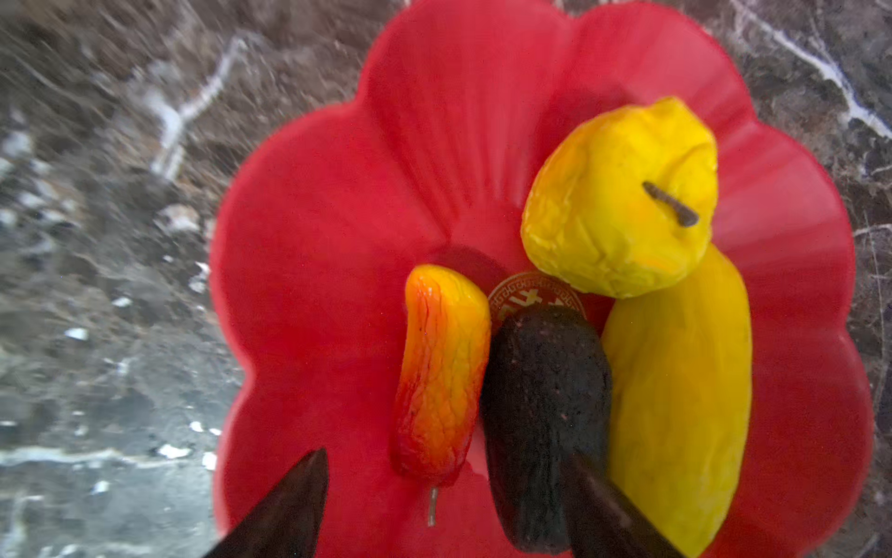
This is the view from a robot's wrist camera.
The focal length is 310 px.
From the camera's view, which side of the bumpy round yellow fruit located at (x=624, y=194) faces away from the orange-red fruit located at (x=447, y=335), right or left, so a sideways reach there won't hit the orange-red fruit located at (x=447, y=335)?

right

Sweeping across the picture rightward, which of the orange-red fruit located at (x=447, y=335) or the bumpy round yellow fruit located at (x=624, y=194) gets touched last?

the bumpy round yellow fruit

